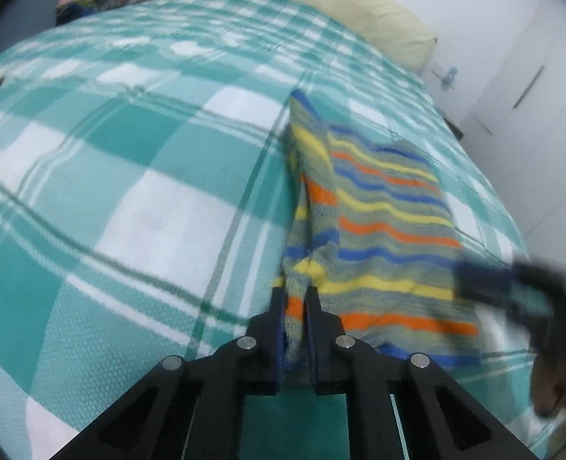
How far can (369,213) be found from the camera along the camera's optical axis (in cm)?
18.2

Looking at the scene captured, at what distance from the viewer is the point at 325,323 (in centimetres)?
9.2

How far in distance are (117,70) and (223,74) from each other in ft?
0.510

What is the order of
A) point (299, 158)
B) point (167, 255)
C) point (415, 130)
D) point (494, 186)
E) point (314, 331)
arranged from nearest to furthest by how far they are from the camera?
point (314, 331)
point (167, 255)
point (299, 158)
point (415, 130)
point (494, 186)

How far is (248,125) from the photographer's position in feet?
0.719

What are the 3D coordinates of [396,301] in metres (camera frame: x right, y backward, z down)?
(0.077, -0.148, 0.049)

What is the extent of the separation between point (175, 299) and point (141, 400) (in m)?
0.066

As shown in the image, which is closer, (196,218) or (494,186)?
(196,218)

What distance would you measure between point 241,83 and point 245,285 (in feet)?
0.881

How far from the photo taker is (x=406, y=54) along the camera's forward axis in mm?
1039

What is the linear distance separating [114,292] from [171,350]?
41 millimetres

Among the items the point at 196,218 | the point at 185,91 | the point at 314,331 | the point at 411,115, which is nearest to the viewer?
the point at 314,331

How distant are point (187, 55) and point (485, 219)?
595mm

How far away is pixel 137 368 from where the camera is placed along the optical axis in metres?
0.084

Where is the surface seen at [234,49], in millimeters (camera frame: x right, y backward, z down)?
(-105, -393, -372)

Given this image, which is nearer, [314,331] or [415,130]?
[314,331]

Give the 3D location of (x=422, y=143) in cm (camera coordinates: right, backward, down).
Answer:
(27.0, -39.5, -17.1)

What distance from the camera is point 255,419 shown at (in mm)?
89

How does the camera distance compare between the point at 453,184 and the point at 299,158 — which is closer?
the point at 299,158

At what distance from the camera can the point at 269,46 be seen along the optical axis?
0.548m

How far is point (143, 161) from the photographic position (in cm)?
15.2

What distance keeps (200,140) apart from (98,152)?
88mm

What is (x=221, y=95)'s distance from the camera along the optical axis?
24.0 centimetres
